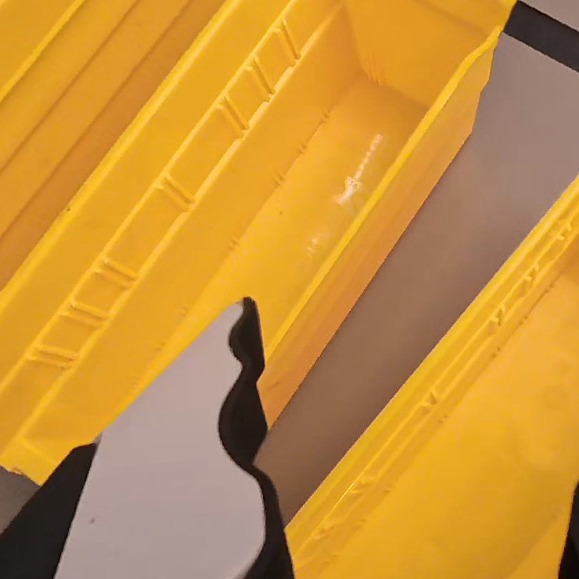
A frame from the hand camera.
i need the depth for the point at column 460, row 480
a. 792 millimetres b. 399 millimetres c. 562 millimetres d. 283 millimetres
d. 283 millimetres
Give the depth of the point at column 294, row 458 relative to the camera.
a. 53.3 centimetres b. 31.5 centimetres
b. 31.5 centimetres
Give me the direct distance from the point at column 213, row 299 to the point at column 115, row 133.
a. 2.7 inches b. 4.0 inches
b. 4.0 inches
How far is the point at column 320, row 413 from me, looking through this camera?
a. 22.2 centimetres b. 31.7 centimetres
b. 31.7 centimetres
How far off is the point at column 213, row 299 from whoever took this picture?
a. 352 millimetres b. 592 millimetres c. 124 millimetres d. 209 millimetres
a. 352 millimetres
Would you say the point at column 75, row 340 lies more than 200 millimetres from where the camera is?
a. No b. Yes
b. Yes
